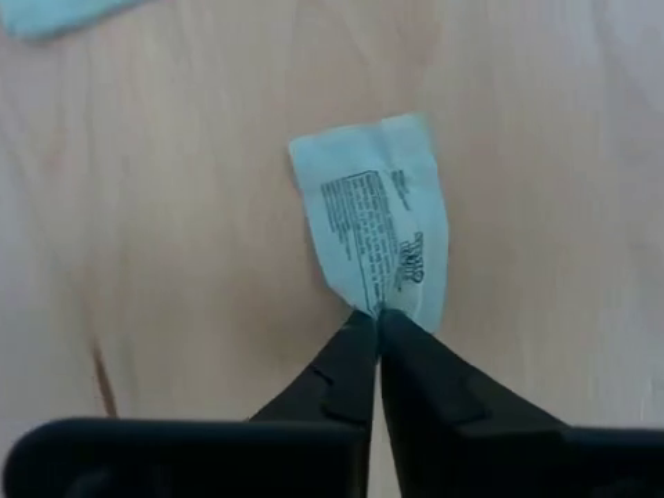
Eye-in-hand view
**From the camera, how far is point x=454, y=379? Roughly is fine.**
7 cm

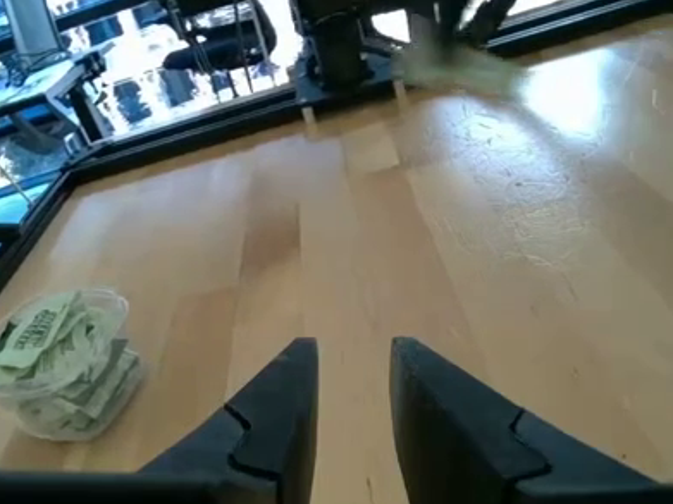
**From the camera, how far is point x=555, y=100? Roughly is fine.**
54 cm

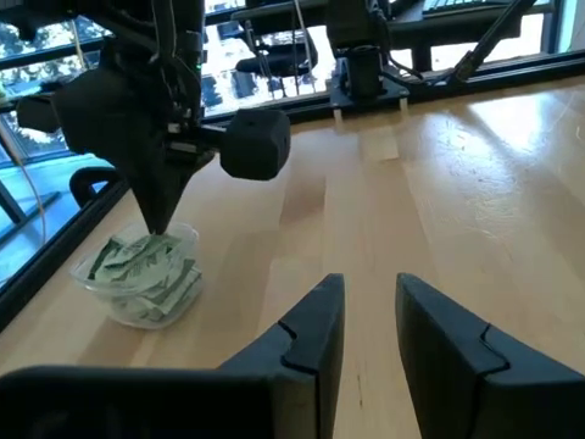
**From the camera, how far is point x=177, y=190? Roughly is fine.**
32 cm

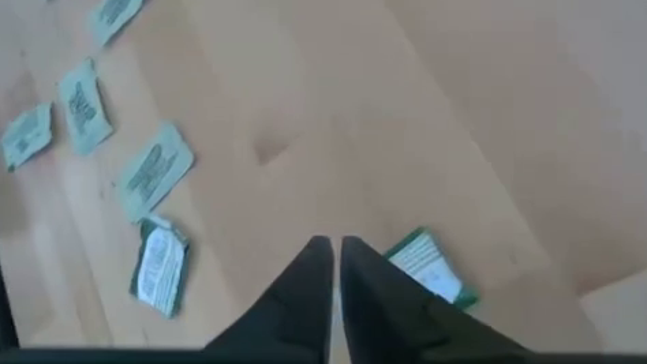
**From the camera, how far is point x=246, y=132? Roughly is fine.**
23 cm

